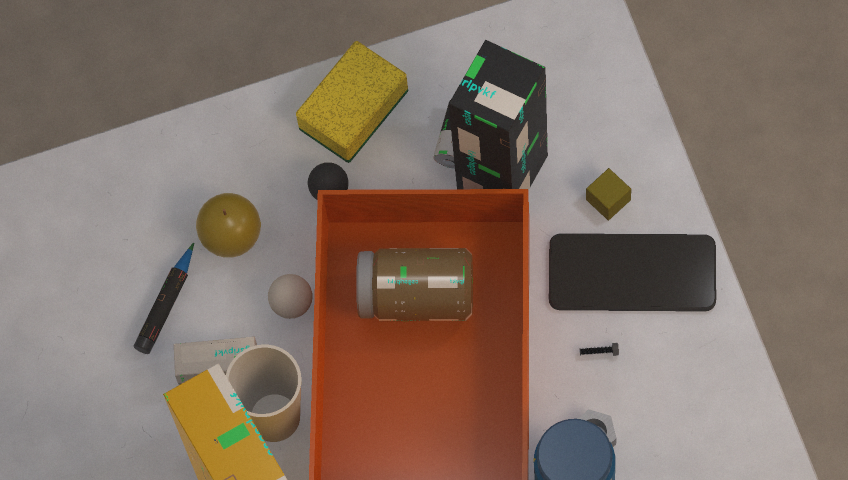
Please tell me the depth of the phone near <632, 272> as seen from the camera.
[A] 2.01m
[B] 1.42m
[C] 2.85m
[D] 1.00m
[C]
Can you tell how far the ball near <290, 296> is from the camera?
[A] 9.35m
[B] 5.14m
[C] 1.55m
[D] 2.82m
[D]
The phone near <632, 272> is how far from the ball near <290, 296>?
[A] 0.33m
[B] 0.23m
[A]
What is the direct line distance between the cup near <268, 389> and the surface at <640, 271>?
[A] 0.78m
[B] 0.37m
[B]
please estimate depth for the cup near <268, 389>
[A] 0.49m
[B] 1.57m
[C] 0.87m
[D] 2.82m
[D]
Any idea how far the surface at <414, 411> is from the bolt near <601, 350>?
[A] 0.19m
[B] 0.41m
[A]
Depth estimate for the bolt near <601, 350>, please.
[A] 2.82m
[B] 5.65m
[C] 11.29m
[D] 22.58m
[A]
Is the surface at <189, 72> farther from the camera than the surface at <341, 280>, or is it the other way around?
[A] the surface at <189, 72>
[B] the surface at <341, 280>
[A]
